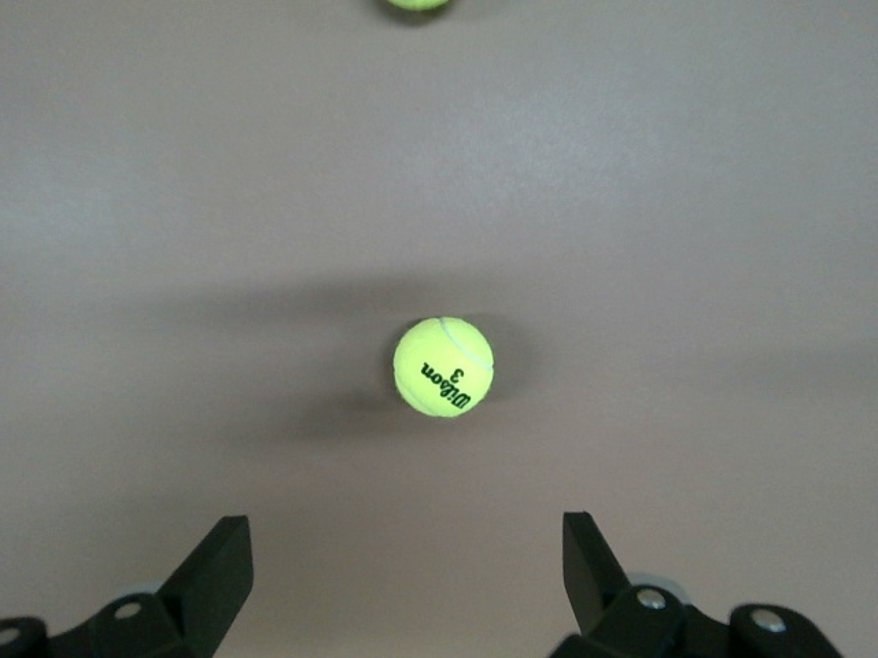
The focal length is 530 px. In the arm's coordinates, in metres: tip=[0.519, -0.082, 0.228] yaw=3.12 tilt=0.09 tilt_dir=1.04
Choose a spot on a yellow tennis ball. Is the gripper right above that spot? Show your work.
Yellow tennis ball: at (443, 359)
Spot straight below the gripper: (434, 371)
Error right in the image: about 0.006 m
Error up in the image: about 0.007 m
Image right, in the arm's axes = (cos(yaw), sin(yaw)) = (cos(3.12), sin(3.12)) = (-1.000, 0.022)
Image up, in the arm's axes = (-sin(yaw), cos(yaw)) = (-0.022, -1.000)
Move = error right * image right + error up * image up = 0.006 * (-1.000, 0.022) + 0.007 * (-0.022, -1.000) = (-0.006, -0.007) m
Target = tip + move = (0.519, -0.082) + (-0.006, -0.007) = (0.513, -0.089) m
Length of the move = sqrt((-0.006)^2 + (-0.007)^2) = 0.009 m
Lined up (within 0.02 m)? 0.009 < 0.02, so yes
